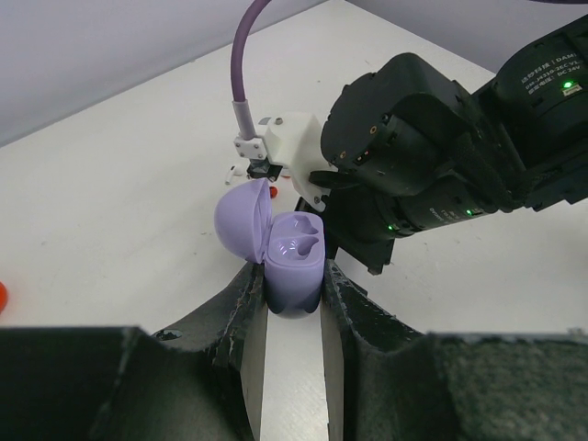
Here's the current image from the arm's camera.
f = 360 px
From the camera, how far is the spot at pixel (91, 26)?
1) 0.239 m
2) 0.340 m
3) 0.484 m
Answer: 3) 0.484 m
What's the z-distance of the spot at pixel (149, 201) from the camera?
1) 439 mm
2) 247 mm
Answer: 1) 439 mm
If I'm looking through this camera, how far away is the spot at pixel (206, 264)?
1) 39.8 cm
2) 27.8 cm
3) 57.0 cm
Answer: 1) 39.8 cm
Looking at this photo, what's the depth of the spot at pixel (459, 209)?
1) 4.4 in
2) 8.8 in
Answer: 2) 8.8 in
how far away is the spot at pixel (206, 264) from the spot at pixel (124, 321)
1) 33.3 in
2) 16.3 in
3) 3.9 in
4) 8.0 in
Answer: 3) 3.9 in
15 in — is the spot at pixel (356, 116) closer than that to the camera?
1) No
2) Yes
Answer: 2) Yes
